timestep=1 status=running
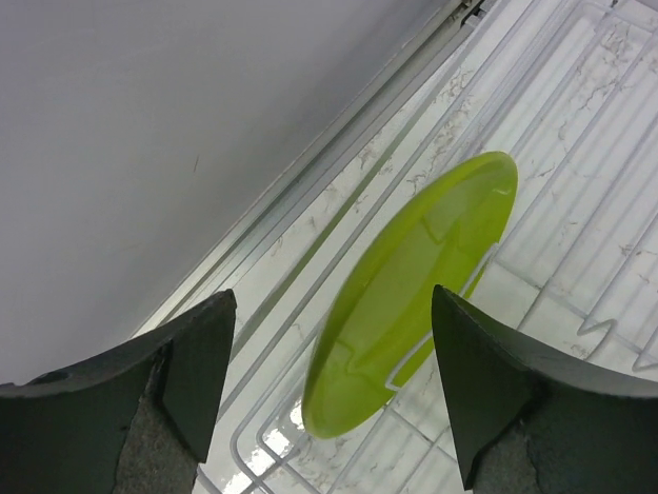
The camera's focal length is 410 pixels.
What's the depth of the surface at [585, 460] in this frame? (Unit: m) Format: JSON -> {"estimate_m": 0.059}
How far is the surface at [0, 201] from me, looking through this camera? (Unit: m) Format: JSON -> {"estimate_m": 0.179}
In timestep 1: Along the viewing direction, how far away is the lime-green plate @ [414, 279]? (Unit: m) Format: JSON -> {"estimate_m": 0.157}
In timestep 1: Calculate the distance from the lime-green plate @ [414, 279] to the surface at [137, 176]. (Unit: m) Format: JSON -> {"estimate_m": 0.165}
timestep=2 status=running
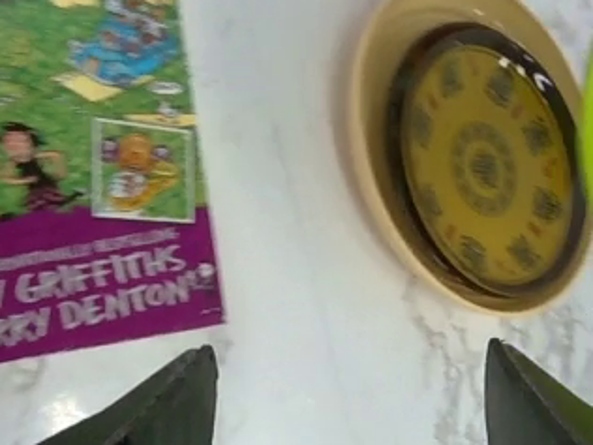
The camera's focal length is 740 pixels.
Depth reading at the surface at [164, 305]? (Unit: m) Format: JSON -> {"estimate_m": 0.285}
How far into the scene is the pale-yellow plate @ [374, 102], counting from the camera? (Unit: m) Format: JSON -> {"estimate_m": 0.376}
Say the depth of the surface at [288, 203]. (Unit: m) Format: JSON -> {"estimate_m": 0.358}
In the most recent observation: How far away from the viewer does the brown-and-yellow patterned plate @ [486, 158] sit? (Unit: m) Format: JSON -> {"estimate_m": 0.419}
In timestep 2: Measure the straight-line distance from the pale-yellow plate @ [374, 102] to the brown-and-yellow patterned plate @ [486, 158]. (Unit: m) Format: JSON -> {"estimate_m": 0.085}
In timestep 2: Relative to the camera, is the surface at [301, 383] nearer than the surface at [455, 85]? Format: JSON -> {"estimate": true}
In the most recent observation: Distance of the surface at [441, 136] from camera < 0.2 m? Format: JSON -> {"estimate": false}
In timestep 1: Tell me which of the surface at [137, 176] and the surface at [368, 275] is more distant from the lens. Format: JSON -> {"estimate": "surface at [137, 176]"}
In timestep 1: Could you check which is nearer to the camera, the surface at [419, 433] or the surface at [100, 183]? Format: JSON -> {"estimate": "surface at [100, 183]"}
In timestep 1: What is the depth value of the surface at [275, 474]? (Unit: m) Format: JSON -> {"estimate_m": 0.255}
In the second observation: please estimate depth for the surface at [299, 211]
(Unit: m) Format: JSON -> {"estimate_m": 0.361}
